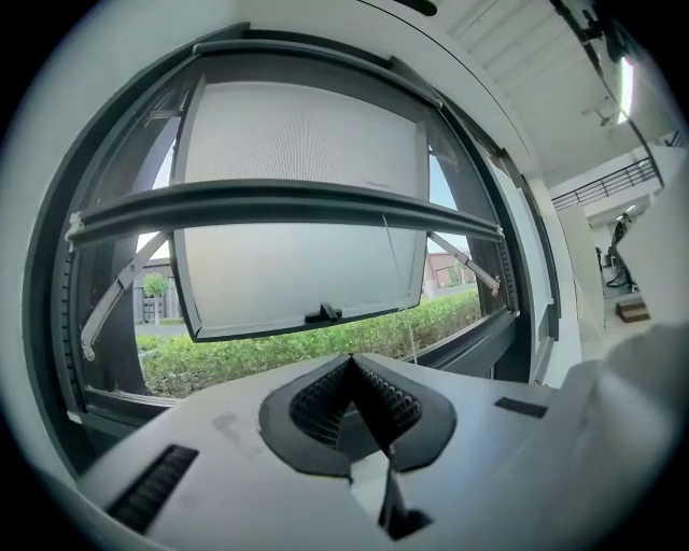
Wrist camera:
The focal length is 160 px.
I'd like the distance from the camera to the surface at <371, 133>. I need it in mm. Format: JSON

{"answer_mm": 447}

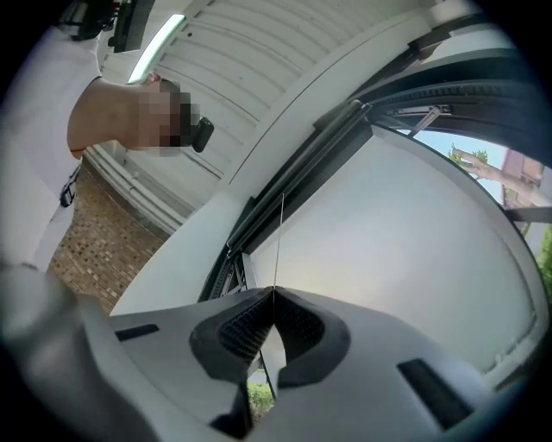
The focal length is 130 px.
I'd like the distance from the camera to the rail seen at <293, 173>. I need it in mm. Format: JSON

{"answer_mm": 448}

